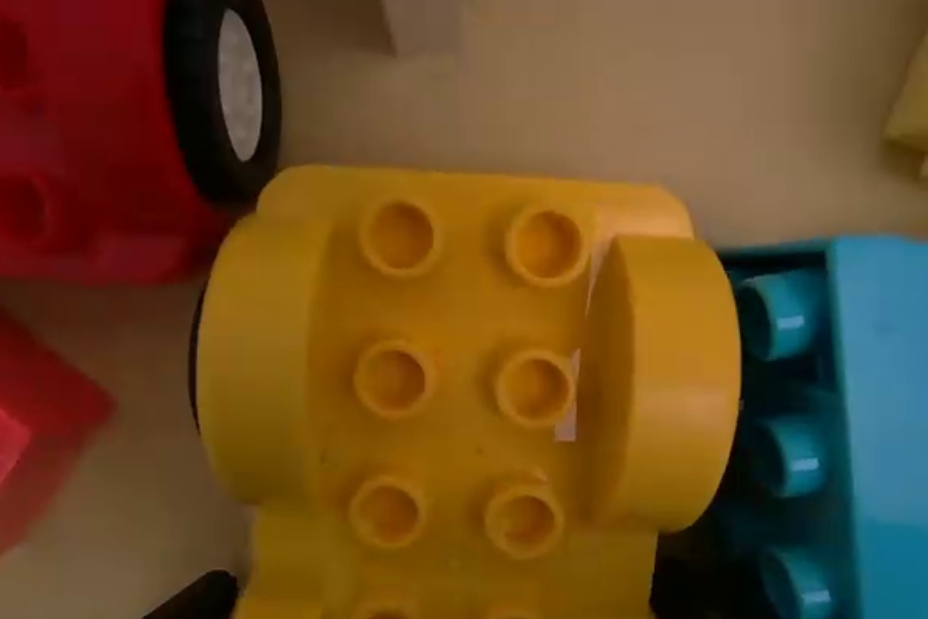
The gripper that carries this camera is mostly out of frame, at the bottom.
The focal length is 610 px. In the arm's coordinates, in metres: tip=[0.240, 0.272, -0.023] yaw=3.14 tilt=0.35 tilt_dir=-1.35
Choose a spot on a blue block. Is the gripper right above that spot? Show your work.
Blue block: at (889, 468)
Where the gripper would land: (447, 599)
Offset right in the picture ≈ 0.050 m
Offset up in the picture ≈ 0.028 m
Picture right, in the arm's axes = (cos(yaw), sin(yaw)) = (cos(3.14), sin(3.14)) = (-1.000, 0.002)
Picture up, in the arm's axes = (-sin(yaw), cos(yaw)) = (-0.002, -1.000)
Move = offset right × picture right + offset up × picture up = 0.050 × (-1.000, 0.002) + 0.028 × (-0.002, -1.000) = (-0.050, -0.028) m
New position = tip + move = (0.240, 0.272) + (-0.050, -0.028) = (0.190, 0.244) m
Length of the move = √((-0.050)² + (-0.028)²) = 0.057 m
Lined up (within 0.02 m)? 0.057 ≥ 0.02, so no
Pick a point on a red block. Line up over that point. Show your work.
Red block: at (3, 428)
Where the gripper would land: (447, 599)
Offset right in the picture ≈ -0.058 m
Offset up in the picture ≈ 0.029 m
Picture right, in the arm's axes = (cos(yaw), sin(yaw)) = (cos(3.14), sin(3.14)) = (-1.000, 0.002)
Picture up, in the arm's axes = (-sin(yaw), cos(yaw)) = (-0.002, -1.000)
Move = offset right × picture right + offset up × picture up = -0.058 × (-1.000, 0.002) + 0.029 × (-0.002, -1.000) = (0.058, -0.029) m
New position = tip + move = (0.240, 0.272) + (0.058, -0.029) = (0.298, 0.243) m
Length of the move = √(0.058² + (-0.029)²) = 0.065 m
Lined up before the move (within 0.02 m)? 0.065 ≥ 0.02, so no
